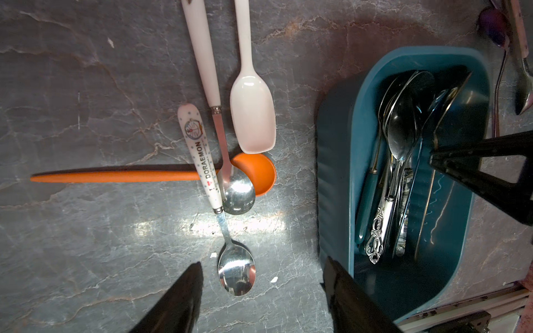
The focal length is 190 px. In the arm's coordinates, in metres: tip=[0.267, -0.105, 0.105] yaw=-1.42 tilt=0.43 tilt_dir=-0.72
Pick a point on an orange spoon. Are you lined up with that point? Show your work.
Orange spoon: pixel (115, 175)
Where the gripper would land: (234, 206)
Error right in the picture ≈ -0.088 m
Error up in the picture ≈ 0.035 m
Picture right, in the arm's axes = (cos(yaw), sin(yaw)) = (cos(-1.42), sin(-1.42)) = (0.150, -0.989)
Picture up, in the arm's axes = (-sin(yaw), cos(yaw)) = (0.989, 0.150)
Move = error right · picture right + error up · picture up = -0.088 · (0.150, -0.989) + 0.035 · (0.989, 0.150) = (0.021, 0.092) m
Goal = tip + move = (0.267, -0.105) + (0.021, 0.092) = (0.288, -0.013) m
Distance to move = √(0.021² + 0.092²) = 0.094 m
Lined up (within 0.02 m)? 0.094 ≥ 0.02, so no
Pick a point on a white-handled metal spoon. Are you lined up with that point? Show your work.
White-handled metal spoon: pixel (239, 193)
Where the gripper would land: (234, 206)
Error right in the picture ≈ 0.005 m
Error up in the picture ≈ 0.013 m
Picture right, in the arm's axes = (cos(yaw), sin(yaw)) = (cos(-1.42), sin(-1.42)) = (0.150, -0.989)
Picture up, in the arm's axes = (-sin(yaw), cos(yaw)) = (0.989, 0.150)
Move = error right · picture right + error up · picture up = 0.005 · (0.150, -0.989) + 0.013 · (0.989, 0.150) = (0.014, -0.003) m
Goal = tip + move = (0.267, -0.105) + (0.014, -0.003) = (0.281, -0.108) m
Distance to move = √(0.014² + (-0.003)²) = 0.014 m
Lined up (within 0.02 m)? 0.014 < 0.02, so yes
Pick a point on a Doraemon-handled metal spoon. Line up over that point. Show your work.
Doraemon-handled metal spoon: pixel (236, 274)
Where the gripper would land: (234, 206)
Error right in the picture ≈ -0.001 m
Error up in the picture ≈ -0.065 m
Picture right, in the arm's axes = (cos(yaw), sin(yaw)) = (cos(-1.42), sin(-1.42)) = (0.150, -0.989)
Picture up, in the arm's axes = (-sin(yaw), cos(yaw)) = (0.989, 0.150)
Move = error right · picture right + error up · picture up = -0.001 · (0.150, -0.989) + (-0.065) · (0.989, 0.150) = (-0.064, -0.009) m
Goal = tip + move = (0.267, -0.105) + (-0.064, -0.009) = (0.203, -0.114) m
Distance to move = √((-0.064)² + (-0.009)²) = 0.065 m
Lined up already (within 0.02 m)? 0.065 ≥ 0.02, so no
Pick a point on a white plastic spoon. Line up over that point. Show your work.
White plastic spoon: pixel (252, 121)
Where the gripper would land: (234, 206)
Error right in the picture ≈ 0.017 m
Error up in the picture ≈ 0.072 m
Picture right, in the arm's axes = (cos(yaw), sin(yaw)) = (cos(-1.42), sin(-1.42)) = (0.150, -0.989)
Picture up, in the arm's axes = (-sin(yaw), cos(yaw)) = (0.989, 0.150)
Move = error right · picture right + error up · picture up = 0.017 · (0.150, -0.989) + 0.072 · (0.989, 0.150) = (0.074, -0.006) m
Goal = tip + move = (0.267, -0.105) + (0.074, -0.006) = (0.341, -0.111) m
Distance to move = √(0.074² + (-0.006)²) = 0.074 m
Lined up already (within 0.02 m)? 0.074 ≥ 0.02, so no
